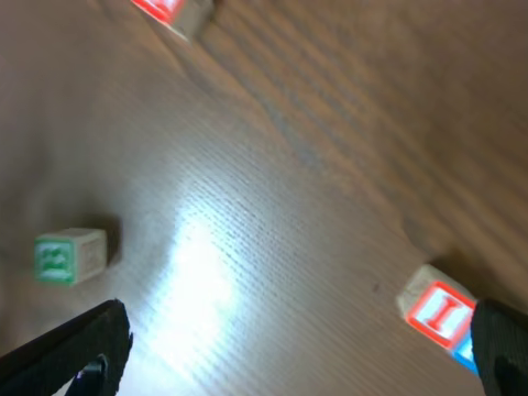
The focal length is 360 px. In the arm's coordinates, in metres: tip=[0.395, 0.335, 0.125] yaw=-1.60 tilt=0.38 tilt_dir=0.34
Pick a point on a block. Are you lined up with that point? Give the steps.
Block: at (69, 249)
Spot straight below the gripper: (326, 236)
Gap right in the picture ~ -0.161 m
Gap up in the picture ~ -0.009 m
Picture right, in the arm's axes = (cos(yaw), sin(yaw)) = (cos(-1.60), sin(-1.60)) = (-0.029, -1.000)
Picture up, in the arm's axes = (-sin(yaw), cos(yaw)) = (1.000, -0.029)
Move = gap right * picture right + gap up * picture up = -0.161 * (-0.029, -1.000) + (-0.009) * (1.000, -0.029) = (-0.004, 0.161) m
New position = tip + move = (0.395, 0.335) + (-0.004, 0.161) = (0.391, 0.496) m
Length of the move = sqrt((-0.004)**2 + 0.161**2) = 0.161 m
Lined up (within 0.02 m)? 0.161 >= 0.02, so no
